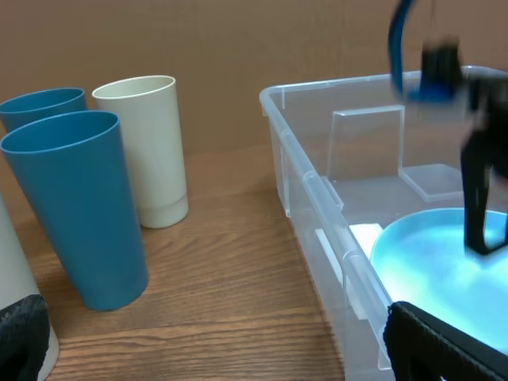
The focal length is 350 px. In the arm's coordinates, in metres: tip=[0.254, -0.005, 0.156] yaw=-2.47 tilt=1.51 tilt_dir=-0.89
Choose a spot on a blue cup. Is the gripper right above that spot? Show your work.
Blue cup: at (62, 151)
Spot straight below the gripper: below the picture
Offset right in the picture ≈ -0.107 m
Offset up in the picture ≈ 0.147 m
Picture right, in the arm's axes = (cos(yaw), sin(yaw)) = (cos(-2.47), sin(-2.47)) = (-0.783, -0.622)
Picture up, in the arm's axes = (-sin(yaw), cos(yaw)) = (0.622, -0.783)
Move = offset right × picture right + offset up × picture up = -0.107 × (-0.783, -0.622) + 0.147 × (0.622, -0.783) = (0.175, -0.049) m
Goal = tip + move = (0.254, -0.005) + (0.175, -0.049) = (0.429, -0.054) m
Length of the move = √(0.175² + (-0.049)²) = 0.182 m
Lined up (within 0.02 m)? 0.182 ≥ 0.02, so no
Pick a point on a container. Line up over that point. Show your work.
Container: at (368, 148)
Spot straight below the gripper: below the picture
Offset right in the picture ≈ 0.187 m
Offset up in the picture ≈ 0.362 m
Picture right, in the arm's axes = (cos(yaw), sin(yaw)) = (cos(-2.47), sin(-2.47)) = (-0.783, -0.622)
Picture up, in the arm's axes = (-sin(yaw), cos(yaw)) = (0.622, -0.783)
Move = offset right × picture right + offset up × picture up = 0.187 × (-0.783, -0.622) + 0.362 × (0.622, -0.783) = (0.079, -0.400) m
Goal = tip + move = (0.254, -0.005) + (0.079, -0.400) = (0.333, -0.405) m
Length of the move = √(0.079² + (-0.400)²) = 0.408 m
Already lined up (within 0.02 m)? 0.408 ≥ 0.02, so no
